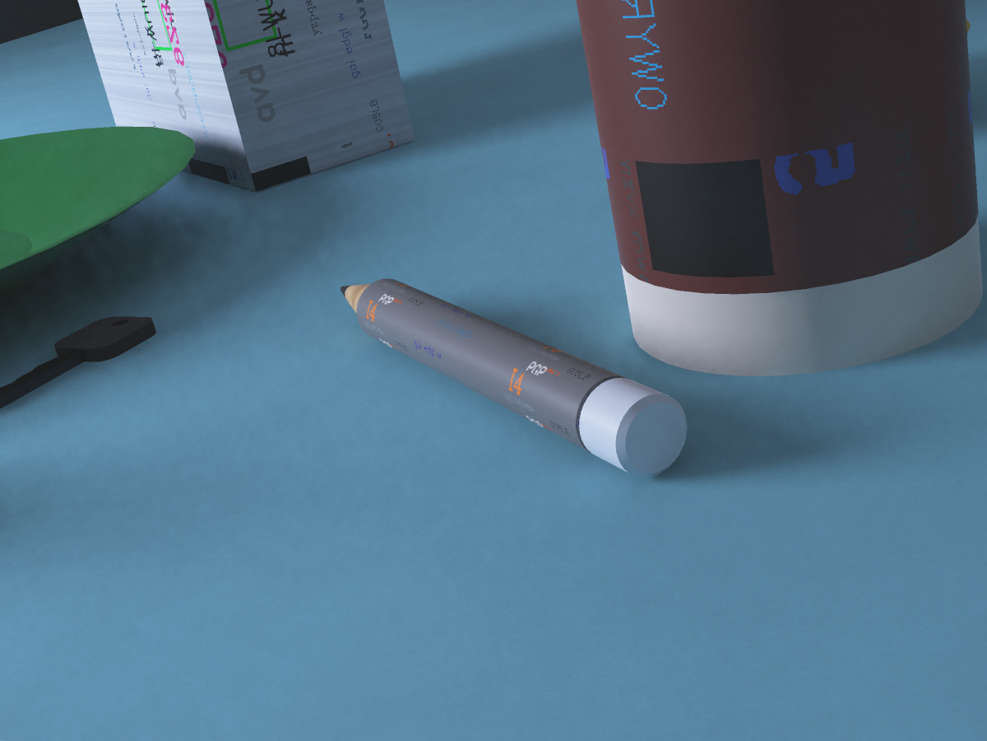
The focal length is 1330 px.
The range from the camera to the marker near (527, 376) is 216 mm.
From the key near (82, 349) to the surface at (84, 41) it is 898 mm.
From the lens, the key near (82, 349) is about 305 mm away.
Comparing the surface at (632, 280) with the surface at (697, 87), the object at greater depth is the surface at (632, 280).
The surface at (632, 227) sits 232 mm from the camera.
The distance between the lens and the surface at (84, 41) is 1122 mm.
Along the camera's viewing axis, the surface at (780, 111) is 205 mm out.
